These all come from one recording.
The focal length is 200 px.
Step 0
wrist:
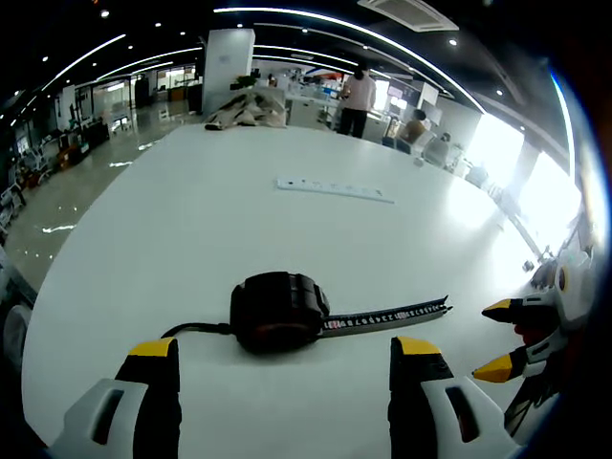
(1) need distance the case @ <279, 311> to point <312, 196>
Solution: Somewhere around 12.1 inches.
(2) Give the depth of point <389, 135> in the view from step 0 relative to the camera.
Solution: 118.9 inches, roughly.
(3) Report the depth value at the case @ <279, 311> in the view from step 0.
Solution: It's 5.5 inches away.
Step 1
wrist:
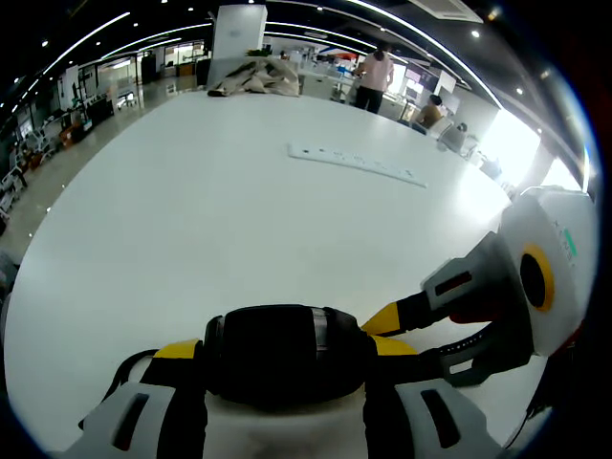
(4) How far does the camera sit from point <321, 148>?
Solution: Point <321, 148> sits about 14.0 inches away.
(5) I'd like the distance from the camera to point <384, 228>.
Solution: Its depth is about 9.7 inches.
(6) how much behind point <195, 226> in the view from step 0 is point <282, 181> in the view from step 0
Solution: Depth difference is 5.5 inches.
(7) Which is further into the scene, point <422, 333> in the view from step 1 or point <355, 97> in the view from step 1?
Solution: Point <355, 97> in the view from step 1, it's more distant.
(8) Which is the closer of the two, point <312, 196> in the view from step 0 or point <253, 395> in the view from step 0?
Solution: Point <253, 395> in the view from step 0, it seems.
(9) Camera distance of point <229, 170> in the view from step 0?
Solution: Approximately 17.2 inches.
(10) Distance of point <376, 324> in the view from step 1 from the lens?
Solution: About 5.2 inches.
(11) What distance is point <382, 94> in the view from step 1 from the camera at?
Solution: It's roughly 84.0 inches from the lens.
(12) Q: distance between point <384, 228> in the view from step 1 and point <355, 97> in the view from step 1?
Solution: 123.2 inches
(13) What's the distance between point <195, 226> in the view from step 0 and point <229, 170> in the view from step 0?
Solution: Straight line: 7.9 inches.
